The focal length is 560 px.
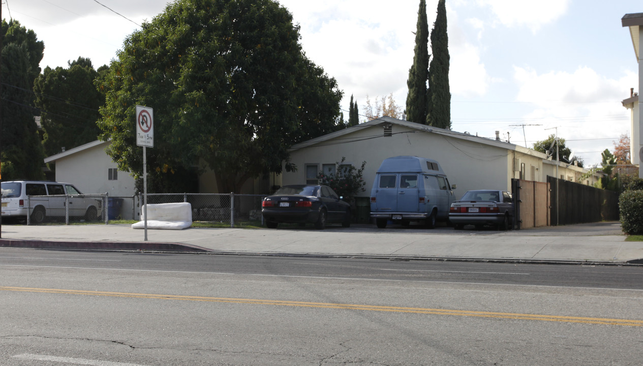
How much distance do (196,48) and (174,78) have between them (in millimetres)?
1749

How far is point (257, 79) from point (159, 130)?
443 centimetres

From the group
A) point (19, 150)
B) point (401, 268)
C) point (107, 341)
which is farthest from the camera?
point (19, 150)

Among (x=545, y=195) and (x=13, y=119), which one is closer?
(x=545, y=195)

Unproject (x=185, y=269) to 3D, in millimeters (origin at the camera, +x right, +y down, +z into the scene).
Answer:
(-2497, 1594, 10375)

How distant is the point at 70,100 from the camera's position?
143 feet

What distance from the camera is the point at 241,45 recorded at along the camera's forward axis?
22828 millimetres

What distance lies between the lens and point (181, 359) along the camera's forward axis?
4.72 m

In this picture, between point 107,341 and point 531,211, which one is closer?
point 107,341

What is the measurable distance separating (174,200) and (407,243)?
1346 cm

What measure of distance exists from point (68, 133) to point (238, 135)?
26.7m

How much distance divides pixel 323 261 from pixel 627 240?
311 inches

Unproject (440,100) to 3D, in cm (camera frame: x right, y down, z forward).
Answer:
(820, -566, 3888)

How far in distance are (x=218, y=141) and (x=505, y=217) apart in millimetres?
11263

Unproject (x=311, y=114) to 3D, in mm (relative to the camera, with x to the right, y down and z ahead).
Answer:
(-503, -3383, 27906)

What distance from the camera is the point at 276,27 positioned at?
23.6 m

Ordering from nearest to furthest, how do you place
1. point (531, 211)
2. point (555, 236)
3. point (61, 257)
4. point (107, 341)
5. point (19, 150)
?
1. point (107, 341)
2. point (61, 257)
3. point (555, 236)
4. point (531, 211)
5. point (19, 150)

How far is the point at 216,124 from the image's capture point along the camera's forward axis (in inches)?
860

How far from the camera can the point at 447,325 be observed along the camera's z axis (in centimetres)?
587

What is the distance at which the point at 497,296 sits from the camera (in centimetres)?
750

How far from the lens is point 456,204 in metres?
19.4

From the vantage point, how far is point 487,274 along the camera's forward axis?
9.73 metres

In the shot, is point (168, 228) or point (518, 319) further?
point (168, 228)
